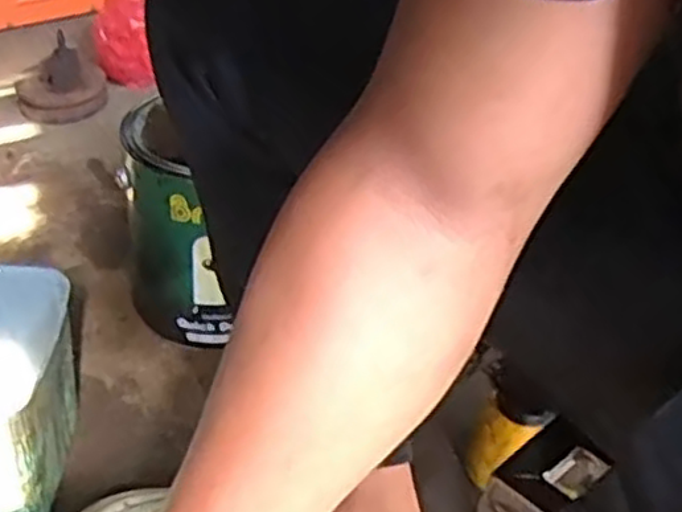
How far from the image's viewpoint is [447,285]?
31.3 cm

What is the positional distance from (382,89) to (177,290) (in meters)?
0.521

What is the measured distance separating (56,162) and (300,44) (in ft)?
2.362

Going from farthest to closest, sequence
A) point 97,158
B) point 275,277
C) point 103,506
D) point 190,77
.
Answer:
point 97,158, point 103,506, point 190,77, point 275,277

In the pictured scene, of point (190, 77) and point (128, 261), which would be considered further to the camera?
point (128, 261)

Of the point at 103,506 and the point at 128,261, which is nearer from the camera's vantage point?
the point at 103,506

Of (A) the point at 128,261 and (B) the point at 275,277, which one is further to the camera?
(A) the point at 128,261

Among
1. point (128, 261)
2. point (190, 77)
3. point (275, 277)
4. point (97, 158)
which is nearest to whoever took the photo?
point (275, 277)

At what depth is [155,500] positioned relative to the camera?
2.065ft

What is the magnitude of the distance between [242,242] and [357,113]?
21.8 centimetres

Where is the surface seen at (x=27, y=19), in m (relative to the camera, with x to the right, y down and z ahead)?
(-0.578, -0.438, 1.464)

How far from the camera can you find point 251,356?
1.046ft

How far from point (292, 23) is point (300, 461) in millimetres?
261

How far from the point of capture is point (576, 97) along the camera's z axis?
26.5 cm

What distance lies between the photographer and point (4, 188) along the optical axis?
1.039 m

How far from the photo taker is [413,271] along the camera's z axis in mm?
308

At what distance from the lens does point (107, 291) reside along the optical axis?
87.9 cm

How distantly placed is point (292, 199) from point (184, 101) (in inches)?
7.23

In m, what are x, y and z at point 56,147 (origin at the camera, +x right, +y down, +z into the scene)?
(-0.401, -0.153, 1.128)

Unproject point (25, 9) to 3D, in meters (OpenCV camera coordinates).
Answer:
(-0.573, -0.450, 1.445)

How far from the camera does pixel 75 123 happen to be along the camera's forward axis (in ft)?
3.892

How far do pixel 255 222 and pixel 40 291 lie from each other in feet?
0.877

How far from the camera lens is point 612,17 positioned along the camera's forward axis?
24.6 cm
